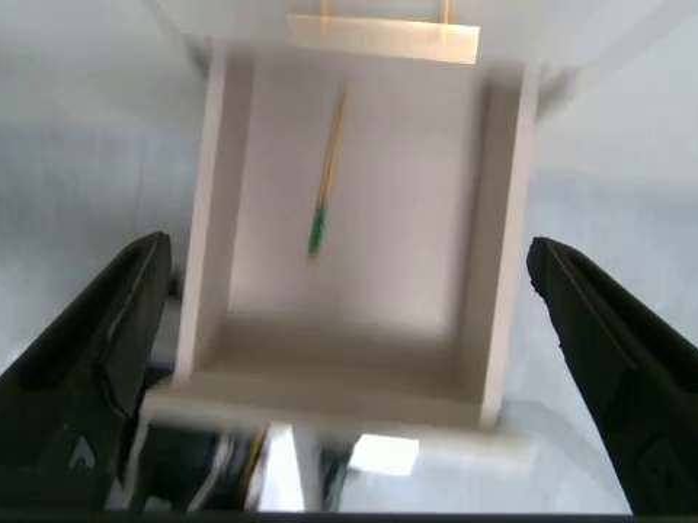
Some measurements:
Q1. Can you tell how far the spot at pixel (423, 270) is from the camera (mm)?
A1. Roughly 638mm.

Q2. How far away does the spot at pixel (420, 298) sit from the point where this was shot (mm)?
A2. Roughly 640mm.

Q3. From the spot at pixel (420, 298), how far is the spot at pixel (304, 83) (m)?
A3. Roughly 0.324m.

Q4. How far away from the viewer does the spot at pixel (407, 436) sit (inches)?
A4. Roughly 18.5in.

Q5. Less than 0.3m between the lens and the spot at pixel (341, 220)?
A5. No.

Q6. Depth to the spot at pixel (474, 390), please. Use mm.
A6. Roughly 546mm.

